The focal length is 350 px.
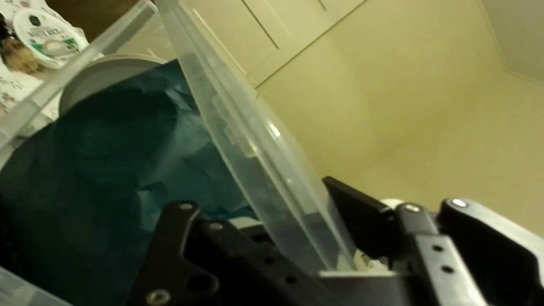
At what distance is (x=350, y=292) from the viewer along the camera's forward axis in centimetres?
8.9

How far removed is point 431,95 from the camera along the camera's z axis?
2.34 metres

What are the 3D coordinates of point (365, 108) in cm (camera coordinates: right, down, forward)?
(61.4, -29.7, 234.1)

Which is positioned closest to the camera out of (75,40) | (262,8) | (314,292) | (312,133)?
(314,292)

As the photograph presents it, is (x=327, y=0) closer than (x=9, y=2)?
No

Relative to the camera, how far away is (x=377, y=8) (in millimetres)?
2097

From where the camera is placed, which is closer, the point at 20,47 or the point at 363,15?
the point at 20,47

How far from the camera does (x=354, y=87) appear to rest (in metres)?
2.28

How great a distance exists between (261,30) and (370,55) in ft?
2.29

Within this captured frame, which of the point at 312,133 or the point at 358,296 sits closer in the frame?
the point at 358,296

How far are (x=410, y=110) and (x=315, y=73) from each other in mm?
701

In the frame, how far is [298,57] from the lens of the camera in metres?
2.17

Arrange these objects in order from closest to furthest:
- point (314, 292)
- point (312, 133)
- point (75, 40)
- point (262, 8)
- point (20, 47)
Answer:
1. point (314, 292)
2. point (20, 47)
3. point (75, 40)
4. point (262, 8)
5. point (312, 133)

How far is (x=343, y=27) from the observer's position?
212.0cm

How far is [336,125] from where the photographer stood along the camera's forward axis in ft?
7.79

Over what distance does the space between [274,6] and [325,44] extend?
37.9 centimetres

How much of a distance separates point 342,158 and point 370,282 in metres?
2.44

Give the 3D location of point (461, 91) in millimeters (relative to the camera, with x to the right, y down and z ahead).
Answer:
(1233, -403, 2324)

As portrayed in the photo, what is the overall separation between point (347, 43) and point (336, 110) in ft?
1.41

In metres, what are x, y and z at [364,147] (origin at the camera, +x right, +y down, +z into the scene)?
(0.639, -0.039, 2.464)

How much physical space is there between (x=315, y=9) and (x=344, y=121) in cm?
73.9

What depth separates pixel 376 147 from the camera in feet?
8.11

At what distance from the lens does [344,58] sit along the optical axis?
2205 millimetres
